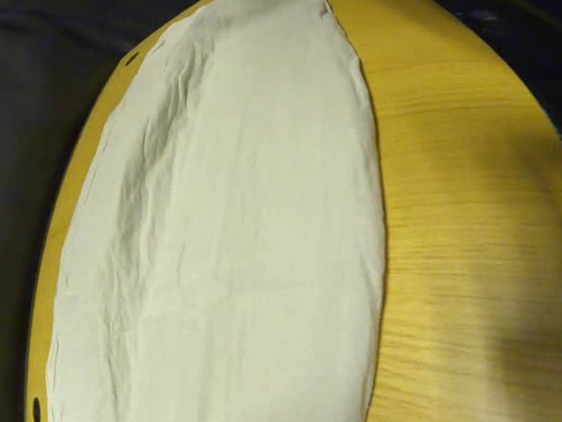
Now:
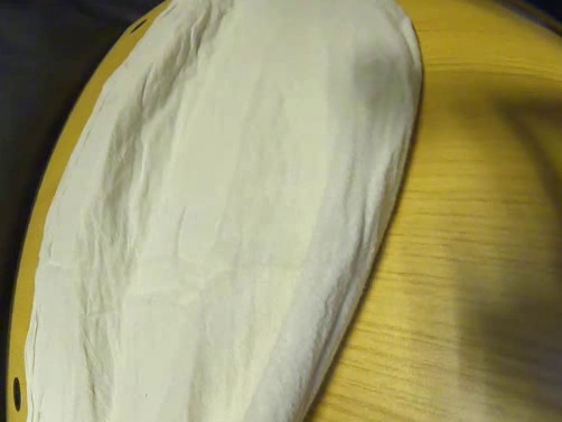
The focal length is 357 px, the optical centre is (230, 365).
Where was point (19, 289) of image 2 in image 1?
[36, 316]
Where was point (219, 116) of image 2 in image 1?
[205, 173]
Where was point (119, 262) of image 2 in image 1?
[132, 292]
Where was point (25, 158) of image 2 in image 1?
[35, 193]
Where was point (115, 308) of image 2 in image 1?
[131, 329]
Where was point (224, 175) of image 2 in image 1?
[210, 223]
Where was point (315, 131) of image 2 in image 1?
[272, 188]
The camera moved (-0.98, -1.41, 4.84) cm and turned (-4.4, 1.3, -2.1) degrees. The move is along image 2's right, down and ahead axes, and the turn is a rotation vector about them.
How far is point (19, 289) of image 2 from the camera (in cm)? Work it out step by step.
Same point in image 1: (36, 316)
Lens distortion: too large to triangulate
Depth ≈ 49.5 cm
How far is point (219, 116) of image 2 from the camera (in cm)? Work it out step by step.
Same point in image 1: (205, 173)
Lens distortion: too large to triangulate
Depth ≈ 13.8 cm
